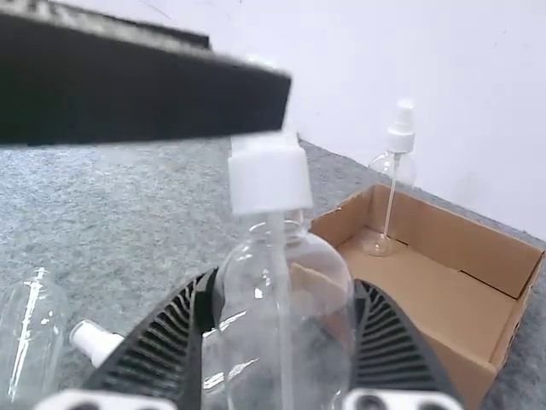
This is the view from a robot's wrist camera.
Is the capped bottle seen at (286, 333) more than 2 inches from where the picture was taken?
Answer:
Yes
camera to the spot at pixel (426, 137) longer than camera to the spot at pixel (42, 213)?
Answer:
Yes
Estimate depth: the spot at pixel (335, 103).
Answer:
21.5 inches from the camera.
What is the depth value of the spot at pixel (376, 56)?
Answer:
I'd say 19.1 inches.
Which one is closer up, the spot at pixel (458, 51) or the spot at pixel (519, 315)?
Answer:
The spot at pixel (519, 315) is closer to the camera.
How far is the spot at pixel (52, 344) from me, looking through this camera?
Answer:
Close to 9.8 inches.
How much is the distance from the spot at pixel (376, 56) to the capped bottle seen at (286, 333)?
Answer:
roughly 17.9 inches
